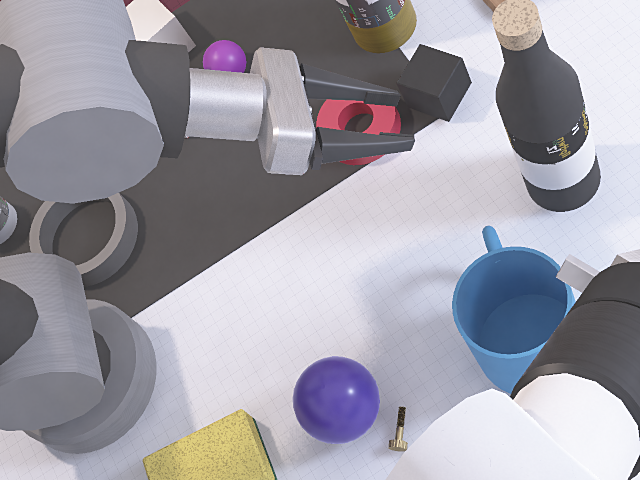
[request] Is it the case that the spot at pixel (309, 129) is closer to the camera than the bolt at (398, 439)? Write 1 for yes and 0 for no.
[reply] 1
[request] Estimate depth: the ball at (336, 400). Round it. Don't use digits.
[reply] Eighty-nine centimetres.
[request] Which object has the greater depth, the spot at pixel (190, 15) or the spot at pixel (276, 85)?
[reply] The spot at pixel (190, 15).
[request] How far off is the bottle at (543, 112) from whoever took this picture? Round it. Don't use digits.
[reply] Eighty-four centimetres.
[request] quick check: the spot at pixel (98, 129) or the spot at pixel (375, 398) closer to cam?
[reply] The spot at pixel (98, 129).
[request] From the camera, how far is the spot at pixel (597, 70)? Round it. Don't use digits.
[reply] One hundred one centimetres.
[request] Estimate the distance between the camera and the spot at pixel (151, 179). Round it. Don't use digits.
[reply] One hundred ten centimetres.
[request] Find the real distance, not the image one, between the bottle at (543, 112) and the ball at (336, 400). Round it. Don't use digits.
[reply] Twenty-six centimetres.
